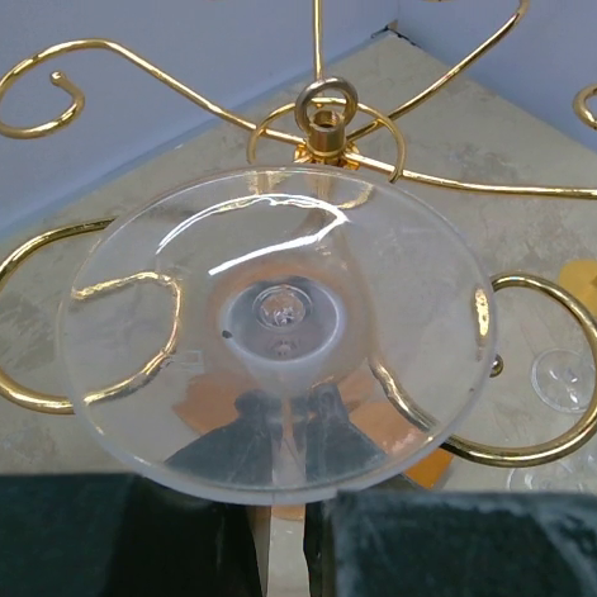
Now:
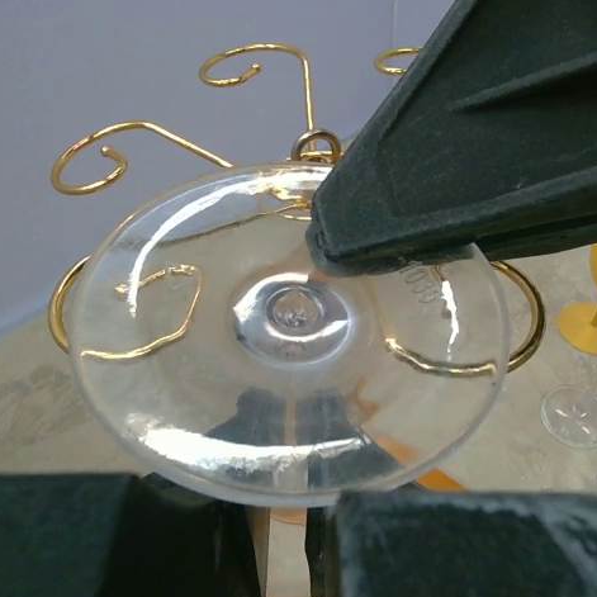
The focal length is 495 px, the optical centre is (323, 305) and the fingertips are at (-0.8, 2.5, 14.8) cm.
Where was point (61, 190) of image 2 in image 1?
[1, 132]
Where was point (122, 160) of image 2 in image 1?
[77, 94]
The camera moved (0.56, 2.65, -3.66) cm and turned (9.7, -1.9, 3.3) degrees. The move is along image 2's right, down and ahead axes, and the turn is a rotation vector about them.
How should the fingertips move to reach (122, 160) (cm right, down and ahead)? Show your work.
Same point in image 1: (77, 94)
Lens distortion: small
Without the rotation = (77, 94) rotated by (-9.7, 1.9, -3.3) degrees = (101, 202)
Parallax in y = 202 - 160 = 42 px
Pixels from centre = 202 - 305 = -103 px
Depth = (focal length × move down - pixels from centre × move ahead) / parallax = (495 × 2.65 - (-103) × (-3.66)) / 42 = (1311.75 - 376.98) / 42 = 934.77 / 42 = 22.3 cm
Right of the camera = (x - centre x) × depth / focal length = (122 - 323) × 22.3 / 495 = -9.1 cm
Down from the camera = (y - centre y) × depth / focal length = (160 - 305) × 22.3 / 495 = -6.5 cm
Offset = (right, down, depth) - fingertips = (-9.1, -6.5, 22.3) - (-0.8, 2.5, 14.8) = (-8.3, -9.0, 7.5) cm
If I closed now, would that point be between the fingertips? no
